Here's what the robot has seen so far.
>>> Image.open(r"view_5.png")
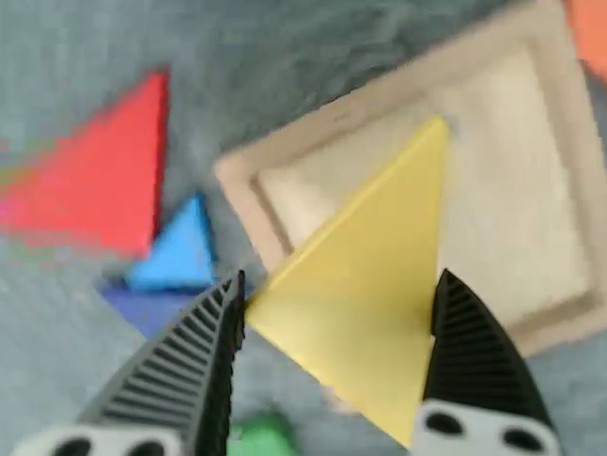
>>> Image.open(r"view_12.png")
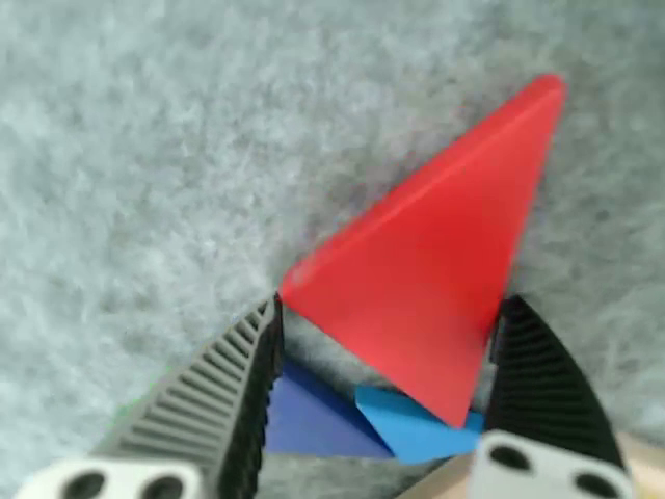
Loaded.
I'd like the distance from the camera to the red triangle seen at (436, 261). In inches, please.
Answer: Approximately 4.0 inches.
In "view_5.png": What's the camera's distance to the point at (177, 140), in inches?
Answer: The depth is 6.6 inches.
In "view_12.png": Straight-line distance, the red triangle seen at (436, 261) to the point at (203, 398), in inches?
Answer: ~2.2 inches
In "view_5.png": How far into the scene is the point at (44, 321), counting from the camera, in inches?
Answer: 7.5 inches from the camera.
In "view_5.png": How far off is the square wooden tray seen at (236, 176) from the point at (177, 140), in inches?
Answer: 1.2 inches
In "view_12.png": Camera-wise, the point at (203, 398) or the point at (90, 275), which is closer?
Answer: The nearer one is the point at (203, 398).
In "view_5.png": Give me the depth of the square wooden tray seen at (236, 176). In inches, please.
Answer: 6.2 inches.
